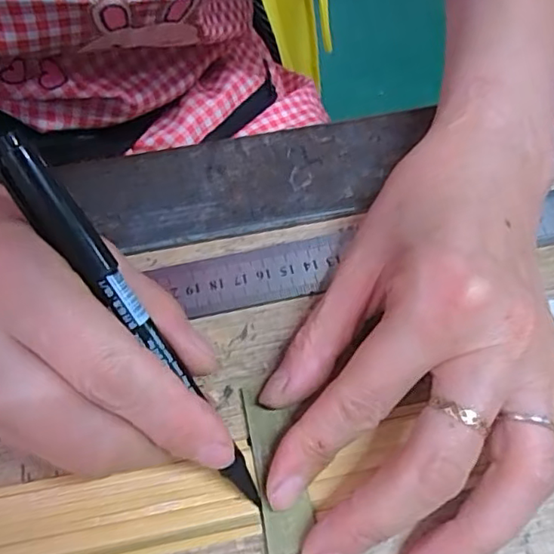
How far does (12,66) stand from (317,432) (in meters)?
0.22

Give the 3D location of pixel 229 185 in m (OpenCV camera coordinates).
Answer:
(-0.022, -0.043, 0.267)

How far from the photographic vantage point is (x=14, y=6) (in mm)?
218

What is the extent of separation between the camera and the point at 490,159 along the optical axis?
20.9 centimetres

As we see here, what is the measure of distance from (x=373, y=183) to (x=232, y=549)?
16.3 centimetres

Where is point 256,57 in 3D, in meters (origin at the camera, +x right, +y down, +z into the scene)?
(-0.015, -0.166, 0.431)

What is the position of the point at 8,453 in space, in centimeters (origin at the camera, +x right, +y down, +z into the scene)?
(-9.5, 6.3, 20.4)

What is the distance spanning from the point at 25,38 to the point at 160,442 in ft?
0.59

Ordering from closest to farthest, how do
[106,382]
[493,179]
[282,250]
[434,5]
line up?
[106,382] → [493,179] → [282,250] → [434,5]

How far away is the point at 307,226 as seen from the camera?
258 mm

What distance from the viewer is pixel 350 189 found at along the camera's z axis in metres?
0.26

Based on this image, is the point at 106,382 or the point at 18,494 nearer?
the point at 106,382

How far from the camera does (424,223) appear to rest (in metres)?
0.19

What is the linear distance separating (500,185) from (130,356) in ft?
0.45

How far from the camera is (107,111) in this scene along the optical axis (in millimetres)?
321

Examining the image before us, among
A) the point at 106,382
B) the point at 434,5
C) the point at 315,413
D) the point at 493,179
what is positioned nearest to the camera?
the point at 106,382

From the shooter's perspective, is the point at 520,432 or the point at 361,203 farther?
the point at 361,203

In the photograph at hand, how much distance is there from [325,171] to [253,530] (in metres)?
0.16

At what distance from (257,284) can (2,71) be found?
0.529 feet

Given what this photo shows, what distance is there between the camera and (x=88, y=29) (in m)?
0.24

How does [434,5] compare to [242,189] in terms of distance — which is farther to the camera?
[434,5]

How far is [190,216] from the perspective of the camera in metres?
0.26

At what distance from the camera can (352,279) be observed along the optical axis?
8.07 inches
